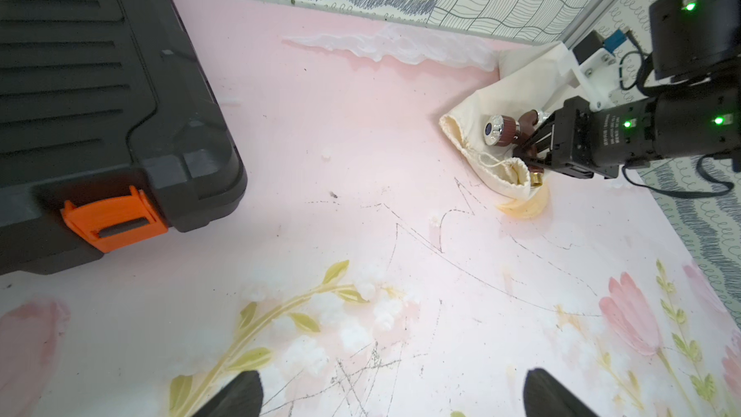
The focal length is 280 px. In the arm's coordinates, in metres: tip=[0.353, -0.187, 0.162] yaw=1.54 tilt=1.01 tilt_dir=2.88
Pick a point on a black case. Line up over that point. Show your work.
Black case: pixel (106, 91)
Spot straight below the gripper: (329, 389)
Gap right in the image ≈ -0.159 m
Gap up in the image ≈ 0.145 m
Image right, in the arm's axes = (cos(yaw), sin(yaw)) = (cos(1.54), sin(1.54)) = (0.031, 1.000)
Image up, in the arm's axes = (-sin(yaw), cos(yaw)) = (-1.000, 0.031)
Move = gap right × image right + gap up × image up = -0.159 × (0.031, 1.000) + 0.145 × (-1.000, 0.031) = (-0.150, -0.155) m
Goal = tip + move = (0.353, -0.187) + (-0.150, -0.155) = (0.203, -0.342) m
Distance to move = √((-0.150)² + (-0.155)²) = 0.216 m
Lined up before moving (within 0.02 m)? 0.216 ≥ 0.02, so no
